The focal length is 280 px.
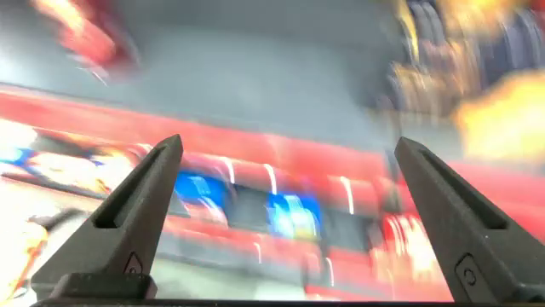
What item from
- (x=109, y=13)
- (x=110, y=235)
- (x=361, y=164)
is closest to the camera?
(x=110, y=235)

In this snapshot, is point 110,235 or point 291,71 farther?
point 291,71

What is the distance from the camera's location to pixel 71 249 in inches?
2.68

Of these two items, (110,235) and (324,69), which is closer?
(110,235)

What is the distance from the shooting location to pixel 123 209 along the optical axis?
0.084 m

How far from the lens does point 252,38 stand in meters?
0.367

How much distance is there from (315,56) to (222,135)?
15.7 centimetres

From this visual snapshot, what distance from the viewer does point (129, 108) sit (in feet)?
1.038

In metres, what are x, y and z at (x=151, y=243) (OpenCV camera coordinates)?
(-0.039, 0.029, 0.090)

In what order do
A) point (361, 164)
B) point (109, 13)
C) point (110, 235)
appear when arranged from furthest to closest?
point (109, 13)
point (361, 164)
point (110, 235)

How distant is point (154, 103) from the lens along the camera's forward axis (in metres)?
0.317

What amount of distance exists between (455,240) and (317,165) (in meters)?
0.199

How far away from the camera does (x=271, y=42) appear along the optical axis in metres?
0.363

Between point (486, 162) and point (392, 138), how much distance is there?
9.0 cm

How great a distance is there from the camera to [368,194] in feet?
0.916

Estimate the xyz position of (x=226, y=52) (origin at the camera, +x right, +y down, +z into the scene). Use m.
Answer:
(-0.057, -0.129, 0.356)

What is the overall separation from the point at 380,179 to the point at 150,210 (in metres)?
0.234

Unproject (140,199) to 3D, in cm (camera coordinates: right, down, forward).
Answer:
(-4.0, 1.4, 8.5)

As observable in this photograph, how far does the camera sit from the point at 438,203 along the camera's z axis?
92 mm

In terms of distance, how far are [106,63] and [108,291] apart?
37.0 centimetres

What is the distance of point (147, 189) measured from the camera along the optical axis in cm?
8.9

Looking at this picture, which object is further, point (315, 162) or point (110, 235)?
point (315, 162)

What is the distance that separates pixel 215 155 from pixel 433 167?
0.225 meters
